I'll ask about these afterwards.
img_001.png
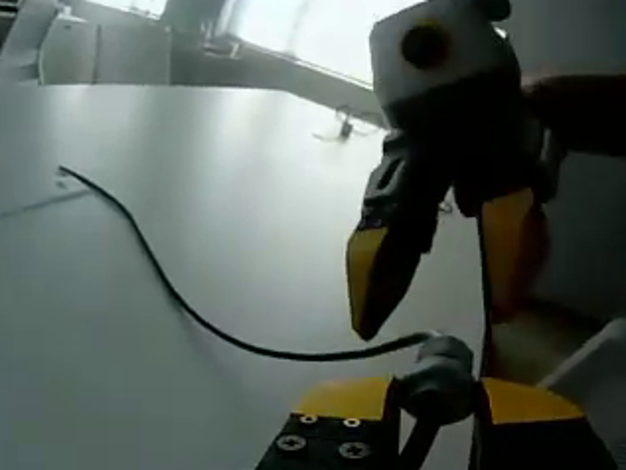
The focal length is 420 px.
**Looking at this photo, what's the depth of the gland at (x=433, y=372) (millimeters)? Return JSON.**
{"result_mm": 106}

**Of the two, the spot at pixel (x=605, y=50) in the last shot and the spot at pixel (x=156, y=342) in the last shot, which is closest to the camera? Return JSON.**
{"result": "spot at pixel (x=156, y=342) in the last shot"}

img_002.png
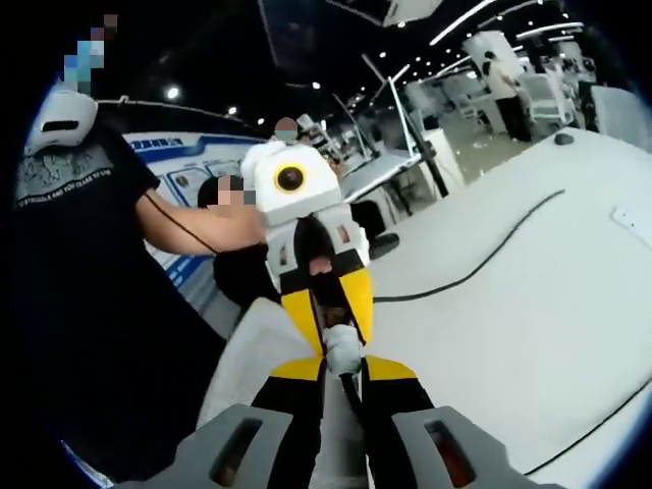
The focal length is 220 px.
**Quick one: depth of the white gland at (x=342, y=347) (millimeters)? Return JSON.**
{"result_mm": 112}

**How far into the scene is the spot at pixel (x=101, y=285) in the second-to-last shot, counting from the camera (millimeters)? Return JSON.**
{"result_mm": 403}

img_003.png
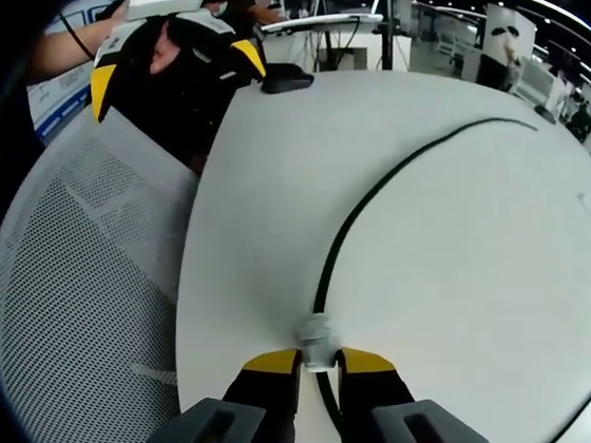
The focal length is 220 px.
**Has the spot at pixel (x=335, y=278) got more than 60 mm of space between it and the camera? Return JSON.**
{"result": true}

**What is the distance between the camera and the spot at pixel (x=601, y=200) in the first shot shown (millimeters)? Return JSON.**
{"result_mm": 1879}

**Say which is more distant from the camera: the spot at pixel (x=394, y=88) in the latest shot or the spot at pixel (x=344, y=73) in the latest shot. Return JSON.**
{"result": "spot at pixel (x=344, y=73) in the latest shot"}

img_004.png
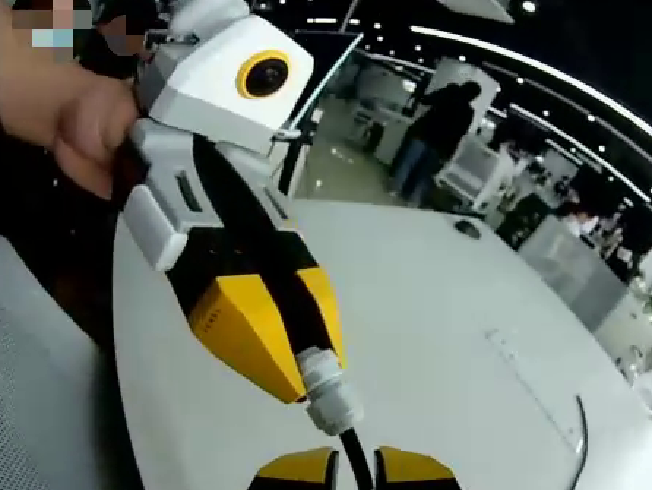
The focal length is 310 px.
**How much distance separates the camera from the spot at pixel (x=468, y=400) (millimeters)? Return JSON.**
{"result_mm": 364}

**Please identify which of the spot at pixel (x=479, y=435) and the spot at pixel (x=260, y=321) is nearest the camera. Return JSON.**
{"result": "spot at pixel (x=260, y=321)"}

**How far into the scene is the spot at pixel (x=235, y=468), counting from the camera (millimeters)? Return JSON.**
{"result_mm": 213}

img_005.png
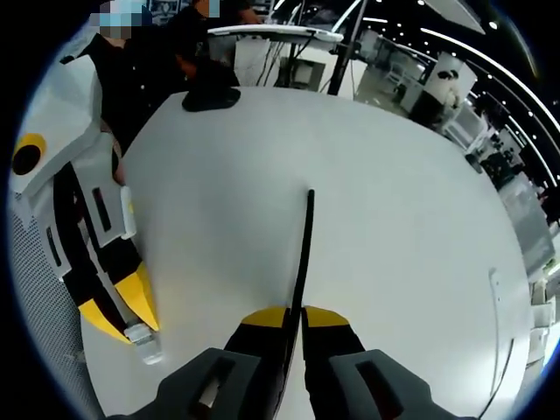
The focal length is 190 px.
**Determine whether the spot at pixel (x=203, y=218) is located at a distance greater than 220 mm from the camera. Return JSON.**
{"result": false}

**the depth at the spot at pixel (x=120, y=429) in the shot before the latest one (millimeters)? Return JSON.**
{"result_mm": 208}

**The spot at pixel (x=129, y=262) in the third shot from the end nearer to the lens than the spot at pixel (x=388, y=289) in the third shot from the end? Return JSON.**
{"result": false}

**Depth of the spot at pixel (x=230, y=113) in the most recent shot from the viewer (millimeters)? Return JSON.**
{"result_mm": 241}

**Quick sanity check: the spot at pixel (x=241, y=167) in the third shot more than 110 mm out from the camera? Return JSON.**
{"result": true}

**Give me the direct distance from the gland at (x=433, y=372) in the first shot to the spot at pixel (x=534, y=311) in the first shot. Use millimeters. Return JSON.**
{"result_mm": 2504}

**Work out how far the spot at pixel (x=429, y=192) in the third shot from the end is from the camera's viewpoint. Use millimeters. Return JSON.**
{"result_mm": 175}

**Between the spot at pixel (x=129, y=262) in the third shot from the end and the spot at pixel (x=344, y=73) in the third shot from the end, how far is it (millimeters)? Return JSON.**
{"result_mm": 520}

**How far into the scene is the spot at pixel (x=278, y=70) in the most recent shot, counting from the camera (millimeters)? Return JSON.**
{"result_mm": 1188}

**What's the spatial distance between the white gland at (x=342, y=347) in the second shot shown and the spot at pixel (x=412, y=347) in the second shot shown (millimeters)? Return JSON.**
{"result_mm": 222}

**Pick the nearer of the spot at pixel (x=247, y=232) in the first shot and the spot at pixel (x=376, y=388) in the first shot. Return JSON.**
{"result": "spot at pixel (x=376, y=388) in the first shot"}

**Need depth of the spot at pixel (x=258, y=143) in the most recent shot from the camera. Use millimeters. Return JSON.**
{"result_mm": 210}

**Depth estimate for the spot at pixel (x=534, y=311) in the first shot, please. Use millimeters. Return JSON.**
{"result_mm": 2223}

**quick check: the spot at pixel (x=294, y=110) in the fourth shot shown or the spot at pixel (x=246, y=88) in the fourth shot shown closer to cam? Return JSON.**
{"result": "spot at pixel (x=246, y=88) in the fourth shot shown"}

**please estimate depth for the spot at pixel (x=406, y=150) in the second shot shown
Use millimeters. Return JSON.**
{"result_mm": 535}

